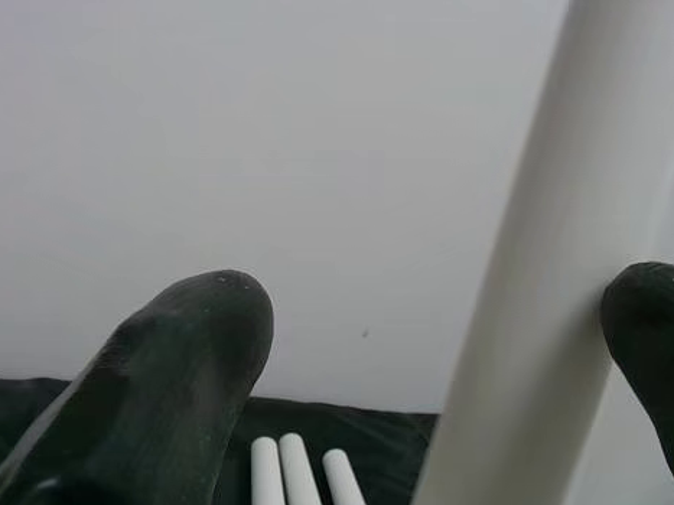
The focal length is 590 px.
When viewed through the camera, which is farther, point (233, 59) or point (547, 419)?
point (233, 59)

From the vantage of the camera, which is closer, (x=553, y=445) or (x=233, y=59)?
(x=553, y=445)

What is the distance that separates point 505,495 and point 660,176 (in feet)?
0.200

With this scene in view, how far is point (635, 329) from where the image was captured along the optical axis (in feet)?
0.275

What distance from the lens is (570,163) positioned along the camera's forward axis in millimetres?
97

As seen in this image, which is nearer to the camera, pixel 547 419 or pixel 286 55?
pixel 547 419

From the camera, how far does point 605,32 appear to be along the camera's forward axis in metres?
0.096

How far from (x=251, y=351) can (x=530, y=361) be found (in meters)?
0.046

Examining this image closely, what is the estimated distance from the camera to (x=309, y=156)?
584 millimetres

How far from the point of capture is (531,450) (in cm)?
9.8

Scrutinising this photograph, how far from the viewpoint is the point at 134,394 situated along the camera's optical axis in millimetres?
64

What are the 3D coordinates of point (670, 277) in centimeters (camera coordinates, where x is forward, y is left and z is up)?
(8.2, -4.8, -0.4)

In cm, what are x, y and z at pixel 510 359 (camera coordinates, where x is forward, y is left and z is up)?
(9.9, -3.0, -1.8)

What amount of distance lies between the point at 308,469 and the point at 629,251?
22.49 inches

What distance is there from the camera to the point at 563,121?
0.099 m

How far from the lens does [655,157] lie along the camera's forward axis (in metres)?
0.096

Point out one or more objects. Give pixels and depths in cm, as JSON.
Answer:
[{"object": "leg", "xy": [556, 295], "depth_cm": 9.7}]
